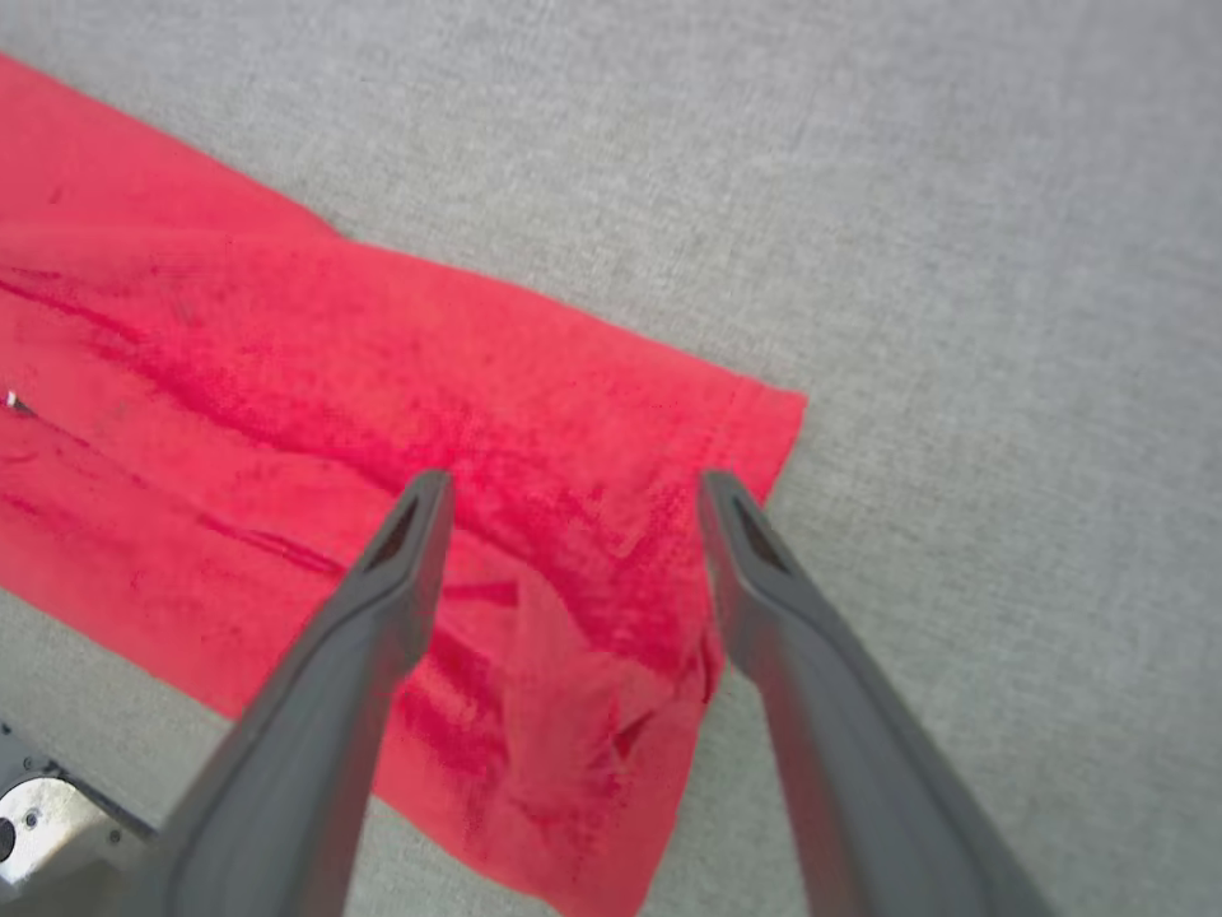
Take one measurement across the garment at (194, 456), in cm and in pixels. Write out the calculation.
Real size ≈ 13.5 cm
Edge pixels: (112, 648), (302, 208)
Size in pixels = √((302 − 112)² + (648 − 208)²) = 479 px
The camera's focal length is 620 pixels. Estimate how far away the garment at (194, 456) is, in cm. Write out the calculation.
Depth = focal length × real size / size in pixels = 620 × 13.5 / 479 = 17.5 cm
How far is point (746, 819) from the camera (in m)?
0.150
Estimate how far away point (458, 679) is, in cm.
15.6
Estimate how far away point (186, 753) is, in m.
0.179
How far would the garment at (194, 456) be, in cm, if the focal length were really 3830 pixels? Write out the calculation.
Depth = focal length × real size / size in pixels = 3830 × 13.5 / 479 = 107.9 cm
